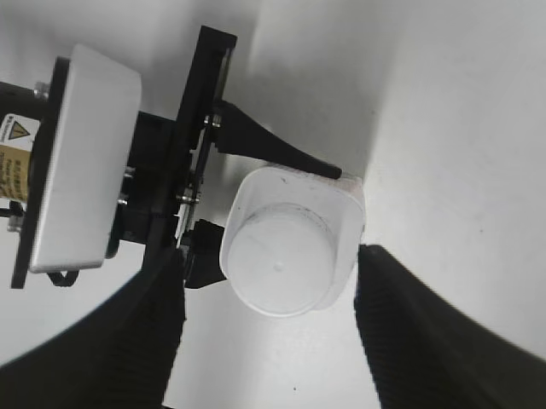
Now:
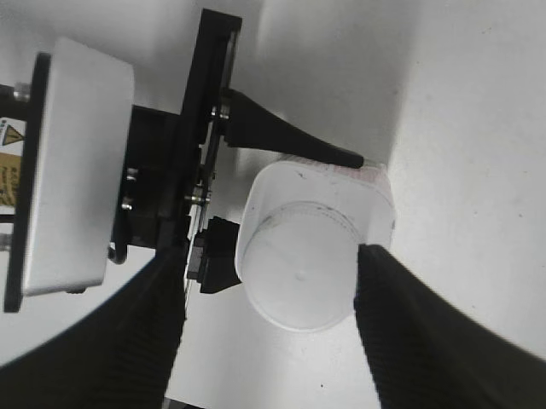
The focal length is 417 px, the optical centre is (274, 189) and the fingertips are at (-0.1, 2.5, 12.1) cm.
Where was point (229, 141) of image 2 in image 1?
[219, 147]
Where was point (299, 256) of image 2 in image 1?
[279, 248]
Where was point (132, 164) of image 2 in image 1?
[131, 163]
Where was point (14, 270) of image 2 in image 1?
[24, 249]
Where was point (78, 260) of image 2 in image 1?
[81, 244]
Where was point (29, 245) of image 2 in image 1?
[40, 227]
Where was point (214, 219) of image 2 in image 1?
[200, 221]
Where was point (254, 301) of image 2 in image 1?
[236, 287]
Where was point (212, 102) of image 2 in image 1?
[206, 111]
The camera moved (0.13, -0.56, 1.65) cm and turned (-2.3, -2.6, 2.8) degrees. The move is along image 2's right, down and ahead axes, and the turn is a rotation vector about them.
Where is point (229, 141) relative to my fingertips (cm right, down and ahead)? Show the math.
Match in image 1: (219, 147)
Lens distortion: small
Corrected for the turn = (219, 147) rotated by (2.3, 2.6, -2.8) degrees = (236, 133)
Shift in y = 133 − 141 = -8 px, too small to triangulate
Depth by eye ≈ 17.8 cm
Right of the camera = (x − centre x) × depth / focal length = (229 − 274) × 17.8 / 417 = -1.9 cm
Down from the camera = (y − centre y) × depth / focal length = (141 − 189) × 17.8 / 417 = -2.0 cm
Offset = (right, down, depth) − fingertips = (-1.9, -2.0, 17.8) − (-0.1, 2.5, 12.1) = (-1.8, -4.5, 5.7) cm
Between the fingers? no
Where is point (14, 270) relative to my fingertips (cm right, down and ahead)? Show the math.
Match in image 1: (24, 249)
Lens distortion: small
Corrected for the turn = (24, 249) rotated by (2.3, 2.6, -2.8) degrees = (53, 242)
Shift in x = 53 − 14 = 39 px
Pixels from centre = 53 − 274 = -221 px
Depth = (focal length × move right − pixels from centre × move ahead) / shift = (417 × 0.13 − (-221) × 1.65) / 39 = (54.21 − (-364.65)) / 39 = 418.86 / 39 = 10.7 cm
Right of the camera = (x − centre x) × depth / focal length = (14 − 274) × 10.7 / 417 = -6.7 cm
Down from the camera = (y − centre y) × depth / focal length = (270 − 189) × 10.7 / 417 = 2.1 cm
Offset = (right, down, depth) − fingertips = (-6.7, 2.1, 10.7) − (-0.1, 2.5, 12.1) = (-6.6, -0.4, -1.4) cm
Between the fingers? no
